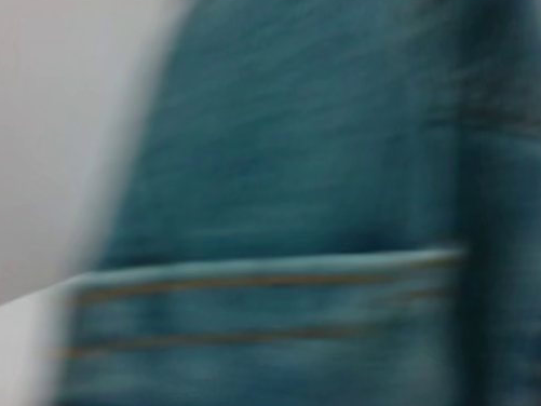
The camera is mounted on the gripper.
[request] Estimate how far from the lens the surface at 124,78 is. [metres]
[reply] about 0.580 m
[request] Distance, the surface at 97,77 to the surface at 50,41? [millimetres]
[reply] about 57 mm
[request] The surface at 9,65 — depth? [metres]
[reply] about 0.626 m
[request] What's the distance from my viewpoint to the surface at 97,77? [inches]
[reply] about 23.1 in
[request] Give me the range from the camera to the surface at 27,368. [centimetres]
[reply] about 51.2 cm
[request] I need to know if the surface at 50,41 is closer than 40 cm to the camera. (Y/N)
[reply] N
